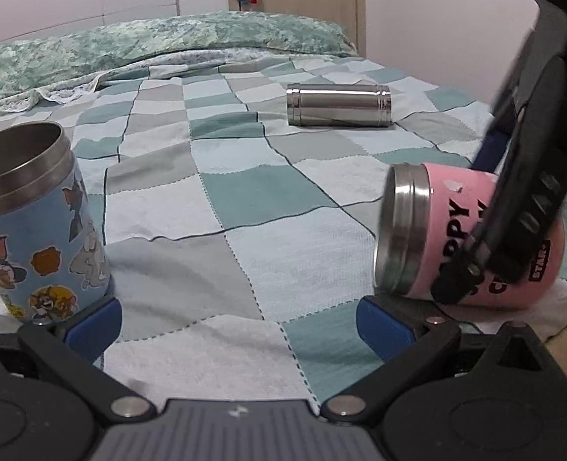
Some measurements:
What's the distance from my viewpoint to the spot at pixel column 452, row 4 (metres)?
Approx. 1.413 m
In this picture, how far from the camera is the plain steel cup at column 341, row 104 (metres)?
Approx. 0.471 m
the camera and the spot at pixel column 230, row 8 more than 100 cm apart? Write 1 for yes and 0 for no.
1
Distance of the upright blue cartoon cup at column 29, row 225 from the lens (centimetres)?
Approx. 14.5 cm
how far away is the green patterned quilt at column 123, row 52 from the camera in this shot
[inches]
Approx. 31.3 in
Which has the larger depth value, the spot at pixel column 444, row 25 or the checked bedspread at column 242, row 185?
The spot at pixel column 444, row 25
